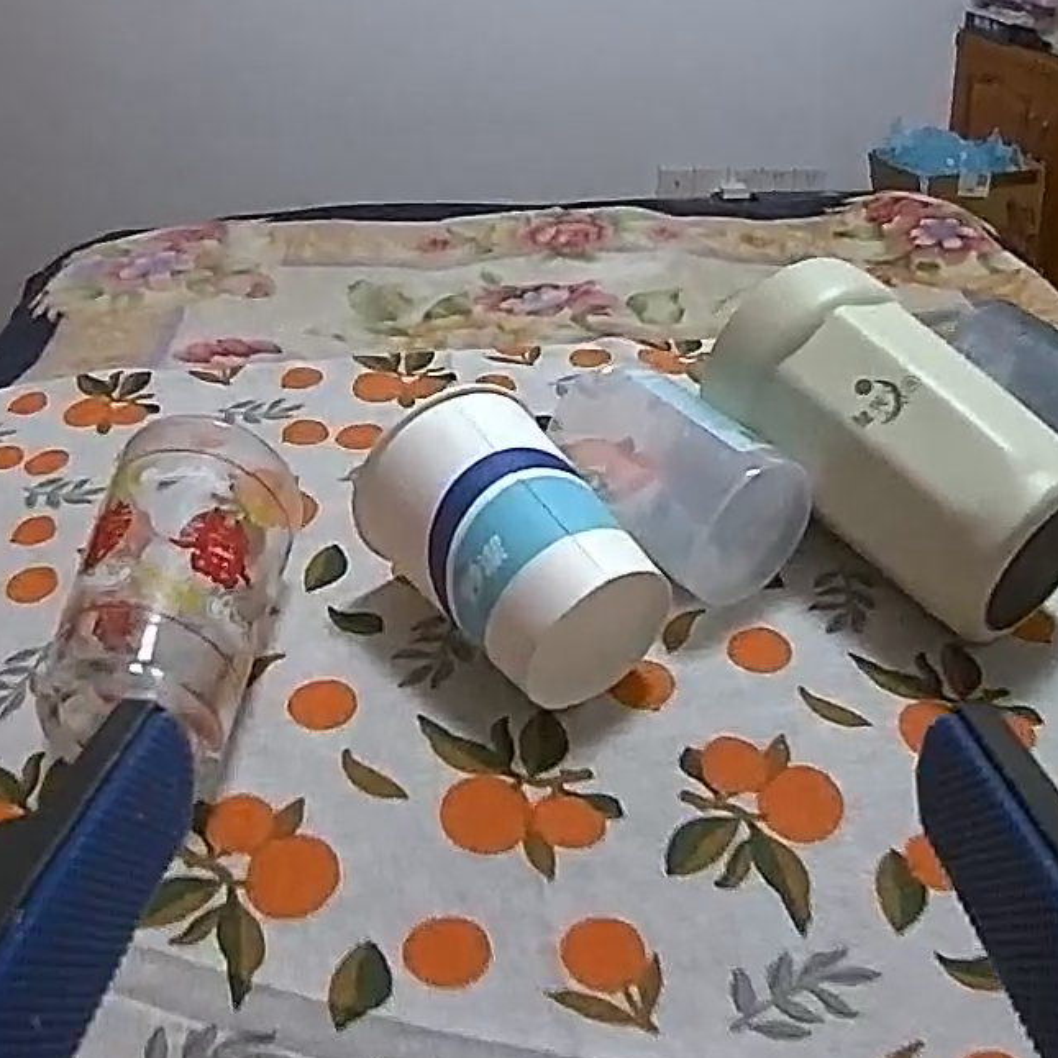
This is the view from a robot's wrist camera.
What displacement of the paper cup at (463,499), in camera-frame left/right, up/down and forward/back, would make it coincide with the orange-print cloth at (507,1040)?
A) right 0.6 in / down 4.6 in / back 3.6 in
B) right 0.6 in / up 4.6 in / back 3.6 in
A)
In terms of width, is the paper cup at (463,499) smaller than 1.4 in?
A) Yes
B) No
B)
